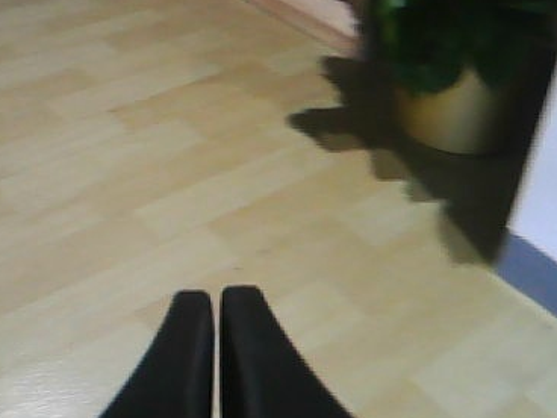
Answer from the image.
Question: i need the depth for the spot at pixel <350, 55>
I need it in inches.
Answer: The spot at pixel <350, 55> has a depth from the camera of 86.1in.

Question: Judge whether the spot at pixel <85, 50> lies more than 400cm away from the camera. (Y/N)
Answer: N

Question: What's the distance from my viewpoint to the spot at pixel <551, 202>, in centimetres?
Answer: The distance between the lens and the spot at pixel <551, 202> is 134.2cm.

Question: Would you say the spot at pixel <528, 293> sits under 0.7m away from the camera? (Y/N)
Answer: N

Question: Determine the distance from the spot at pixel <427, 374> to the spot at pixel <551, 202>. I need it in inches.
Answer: Measured point to point, the spot at pixel <427, 374> and the spot at pixel <551, 202> are 14.4in apart.

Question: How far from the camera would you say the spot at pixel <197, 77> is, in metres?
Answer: The z-distance from the camera to the spot at pixel <197, 77> is 2.023m.

